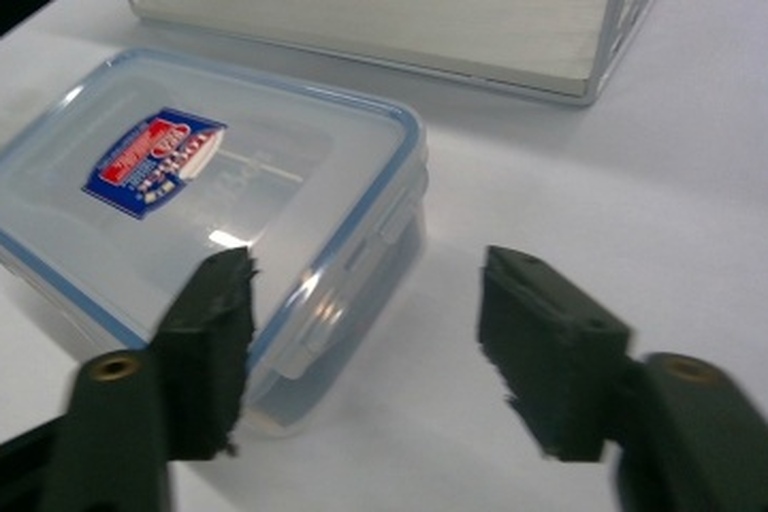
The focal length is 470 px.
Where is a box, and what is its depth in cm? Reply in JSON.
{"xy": [205, 201], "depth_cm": 17.0}
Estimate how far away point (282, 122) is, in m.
0.18
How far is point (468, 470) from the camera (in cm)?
16.6
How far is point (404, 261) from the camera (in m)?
0.22
